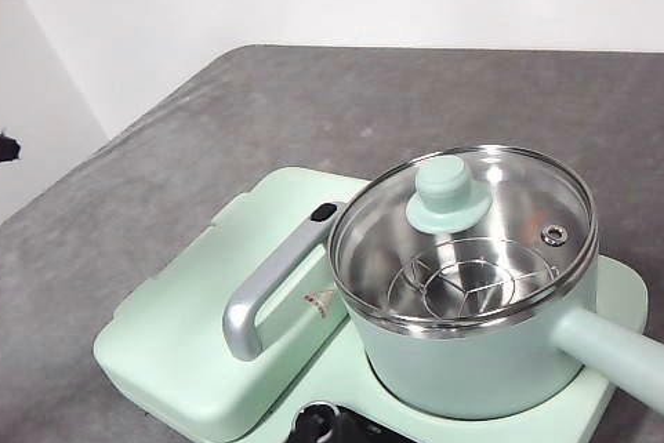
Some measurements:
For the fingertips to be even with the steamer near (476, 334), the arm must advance 19cm.
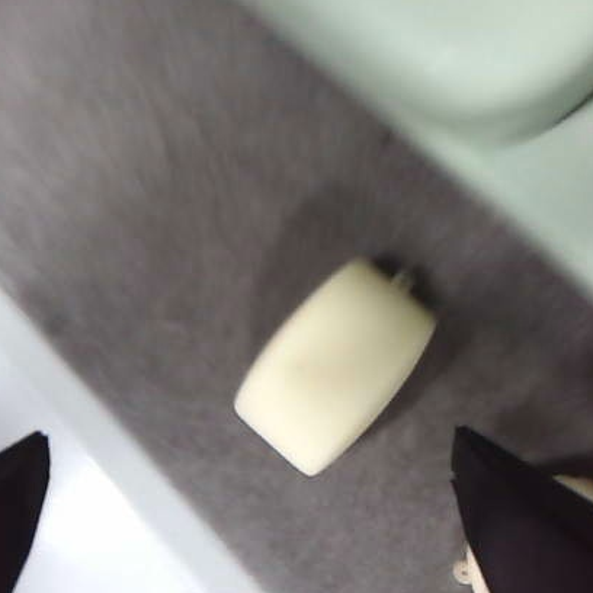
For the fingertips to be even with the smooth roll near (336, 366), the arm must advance 5cm.
